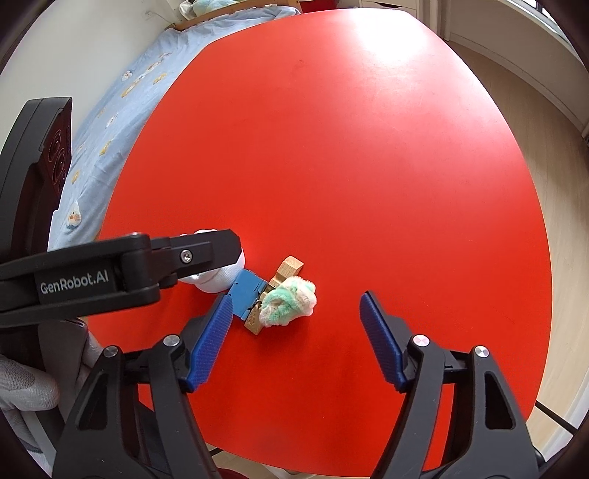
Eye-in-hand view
**Can you tell if the point at (451, 111) is more than 10 centimeters away from the camera?**
Yes

**Depth to the point at (271, 309), please.**
That's 13.0 centimeters.

**Give the depth of the point at (448, 202) relative to the camera.**
Close to 13.6 centimeters.

**Along the optical axis, what's the offset from the point at (215, 274) to the point at (307, 147)?**
Around 4.7 centimeters deeper.

**What's the camera depth reading for the point at (288, 267)?**
I'd estimate 14.8 centimeters.

**From where this photo was taken, how far away is the point at (212, 425)?**
Estimated at 12.8 centimeters.

